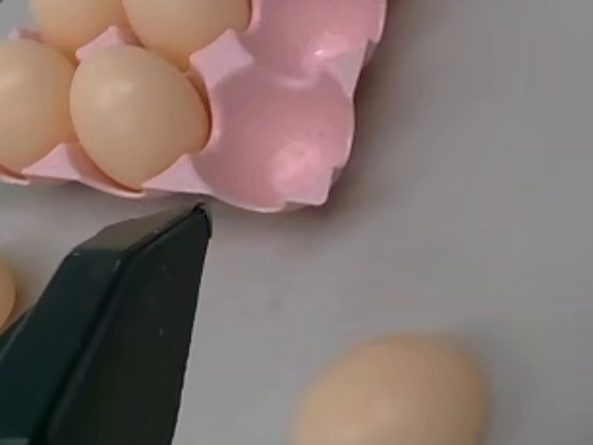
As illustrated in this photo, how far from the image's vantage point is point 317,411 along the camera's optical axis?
0.17 m

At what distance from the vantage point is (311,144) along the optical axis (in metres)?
0.23

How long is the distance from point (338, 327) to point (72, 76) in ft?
0.39

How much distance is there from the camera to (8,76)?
24.6 centimetres

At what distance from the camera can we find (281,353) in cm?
21.5

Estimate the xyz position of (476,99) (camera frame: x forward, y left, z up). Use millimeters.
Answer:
(240, -58, 40)

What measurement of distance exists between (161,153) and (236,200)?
0.03 metres

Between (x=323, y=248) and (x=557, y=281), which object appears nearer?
(x=557, y=281)

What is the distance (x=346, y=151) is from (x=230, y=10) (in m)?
0.07

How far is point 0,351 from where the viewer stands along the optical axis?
7.1 cm

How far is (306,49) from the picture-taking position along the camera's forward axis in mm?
254

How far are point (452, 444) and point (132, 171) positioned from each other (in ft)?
0.40

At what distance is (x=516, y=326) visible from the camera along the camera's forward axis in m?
0.19

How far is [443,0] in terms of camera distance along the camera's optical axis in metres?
0.27

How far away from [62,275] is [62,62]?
192 mm

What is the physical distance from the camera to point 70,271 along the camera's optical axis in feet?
0.26

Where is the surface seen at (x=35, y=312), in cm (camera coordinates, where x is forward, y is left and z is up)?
(7.3, 2.4, -0.8)

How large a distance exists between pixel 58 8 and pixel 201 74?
6.0 cm

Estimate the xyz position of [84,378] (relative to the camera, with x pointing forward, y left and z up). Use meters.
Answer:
(0.067, 0.018, -0.013)
